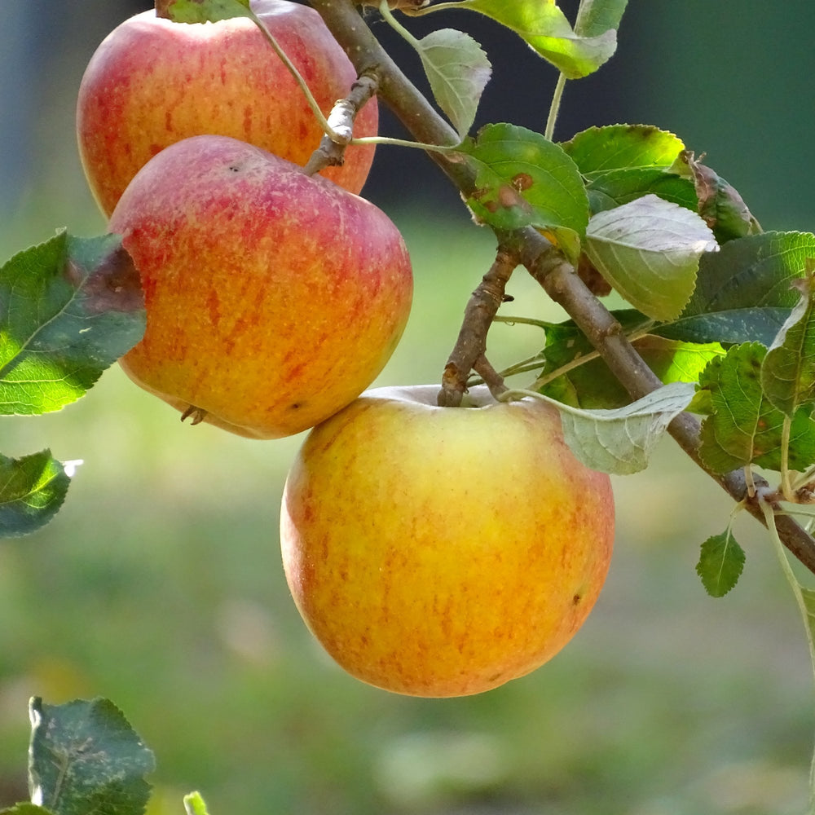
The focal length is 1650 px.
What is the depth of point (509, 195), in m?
0.359
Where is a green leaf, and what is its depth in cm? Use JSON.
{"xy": [597, 373], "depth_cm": 39.8}
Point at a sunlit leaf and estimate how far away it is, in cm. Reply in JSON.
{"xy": [623, 429], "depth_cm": 33.1}
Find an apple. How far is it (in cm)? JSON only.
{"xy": [444, 540], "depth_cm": 37.2}
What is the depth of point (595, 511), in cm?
38.9
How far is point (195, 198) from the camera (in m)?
0.350
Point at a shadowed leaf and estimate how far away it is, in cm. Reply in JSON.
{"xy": [650, 253], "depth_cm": 36.4}
